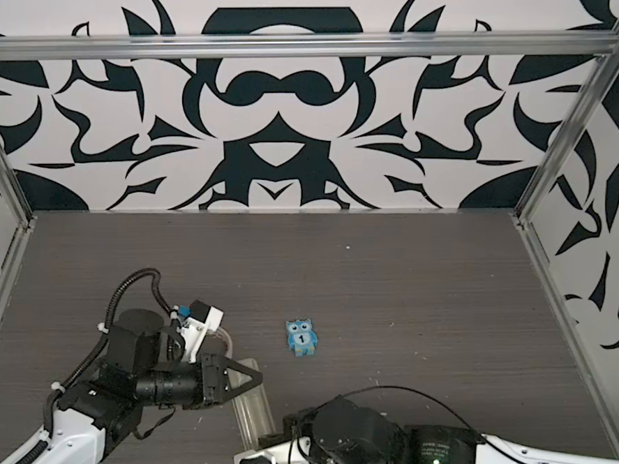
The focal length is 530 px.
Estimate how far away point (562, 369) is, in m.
0.986
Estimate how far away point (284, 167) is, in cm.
117.8
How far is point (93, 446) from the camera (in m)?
0.566
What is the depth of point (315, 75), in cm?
102.5
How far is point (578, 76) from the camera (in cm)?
100.8
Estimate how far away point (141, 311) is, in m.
0.675
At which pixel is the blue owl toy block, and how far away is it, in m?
(301, 335), 1.004 m
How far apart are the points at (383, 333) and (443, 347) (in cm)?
12.0
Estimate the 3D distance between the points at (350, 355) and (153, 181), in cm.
58.2
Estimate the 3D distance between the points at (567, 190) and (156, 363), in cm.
96.3
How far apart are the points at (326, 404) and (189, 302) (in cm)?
28.0
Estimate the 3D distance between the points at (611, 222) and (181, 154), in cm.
85.4
